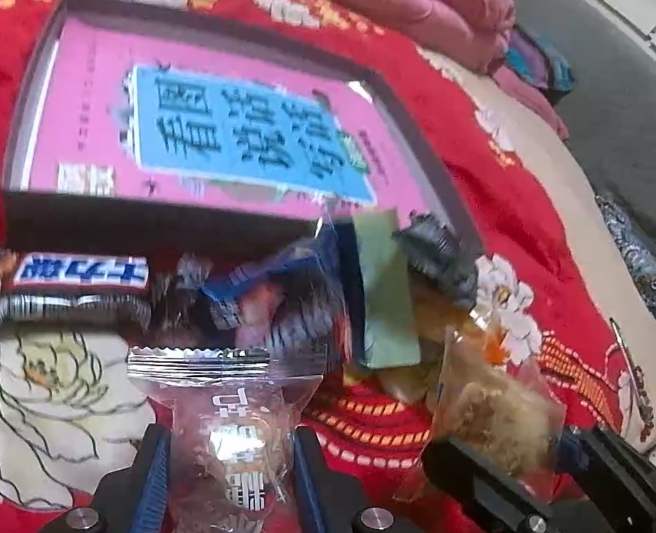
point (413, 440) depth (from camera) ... 21cm
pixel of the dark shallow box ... (23, 159)
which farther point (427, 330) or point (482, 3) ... Point (482, 3)
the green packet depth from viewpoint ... 21cm
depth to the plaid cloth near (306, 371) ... Not in this picture
